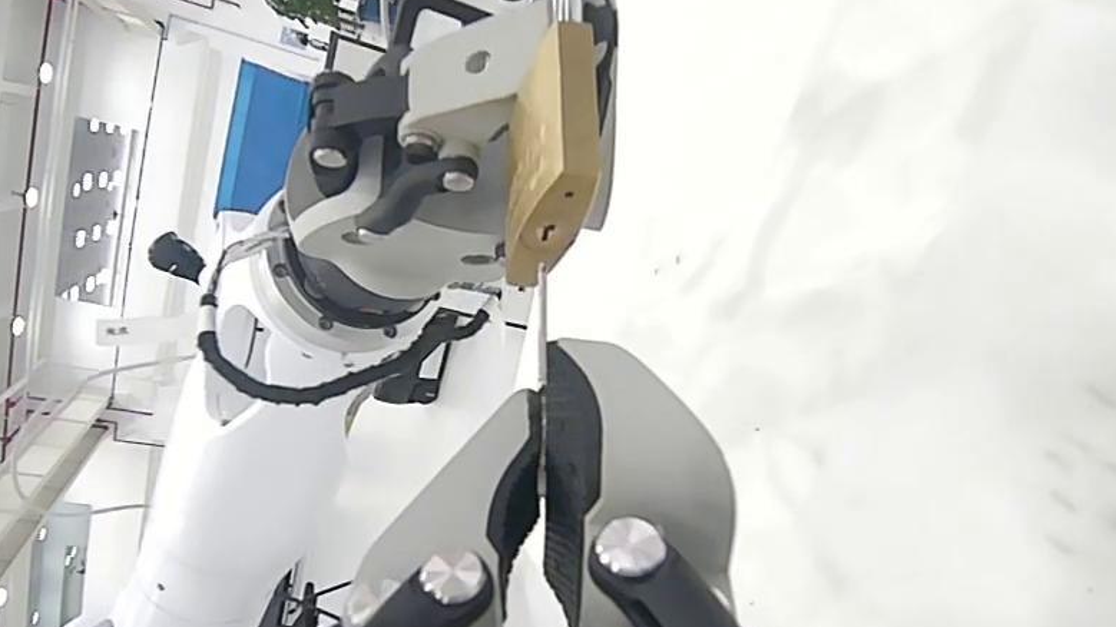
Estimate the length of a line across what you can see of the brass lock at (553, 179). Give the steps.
Actual span ≈ 4.5 cm
Opposite edges: (551, 266), (557, 20)
Apparent span = √((557 - 551)² + (266 - 20)²) = 246 px
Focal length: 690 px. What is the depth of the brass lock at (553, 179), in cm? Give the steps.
Distance from the camera = focal length · actual span / apparent span = 690 · 4.5 / 246 = 12.6 cm
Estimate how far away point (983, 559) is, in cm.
20.4
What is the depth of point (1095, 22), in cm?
19.3
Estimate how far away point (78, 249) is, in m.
5.564
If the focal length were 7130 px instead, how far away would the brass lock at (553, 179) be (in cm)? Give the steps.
Distance from the camera = focal length · actual span / apparent span = 7130 · 4.5 / 246 = 130.4 cm
